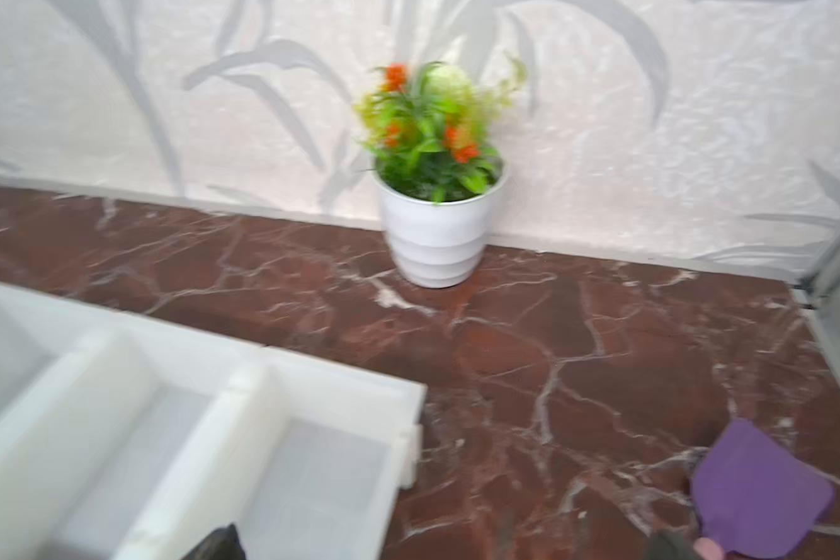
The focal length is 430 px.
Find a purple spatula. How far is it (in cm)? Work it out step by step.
Position in the image: (760, 494)
Opposite edges: (717, 544), (788, 452)
Apparent size = √((788 − 717)² + (544 − 452)²) = 116 px
True size ≈ 8.9 cm
Depth = focal length × true size ÷ apparent size = 430 × 8.9 ÷ 116 = 33.0 cm
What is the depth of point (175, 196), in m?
0.587
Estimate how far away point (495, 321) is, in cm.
43.0
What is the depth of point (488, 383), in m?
0.383
